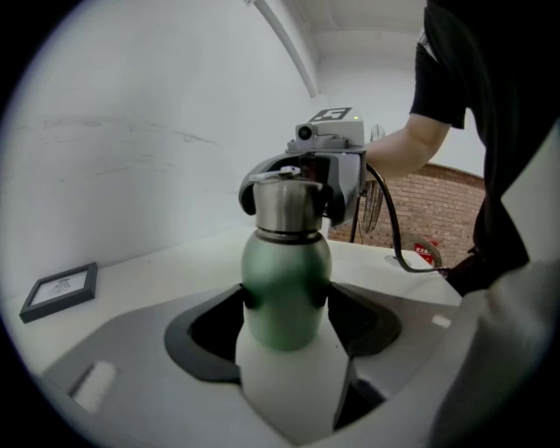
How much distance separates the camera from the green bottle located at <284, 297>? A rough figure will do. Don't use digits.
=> Nine centimetres.
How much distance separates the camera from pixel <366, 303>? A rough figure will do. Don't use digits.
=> Seven centimetres.
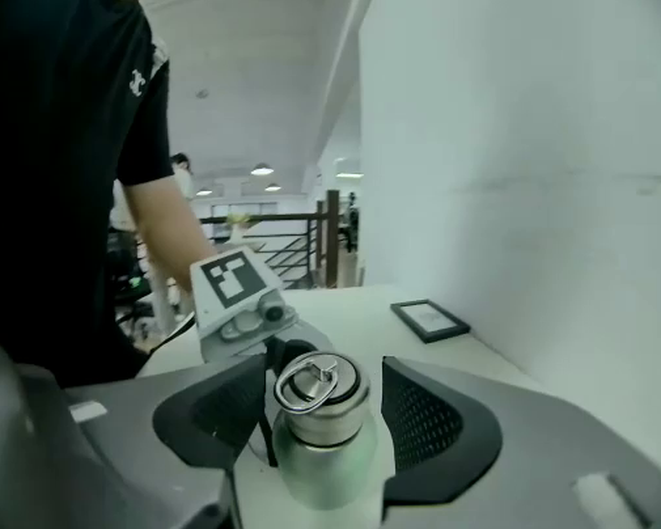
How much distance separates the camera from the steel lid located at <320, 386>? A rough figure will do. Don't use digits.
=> Eight centimetres.
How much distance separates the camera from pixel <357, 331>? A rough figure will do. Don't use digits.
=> Thirty-eight centimetres.
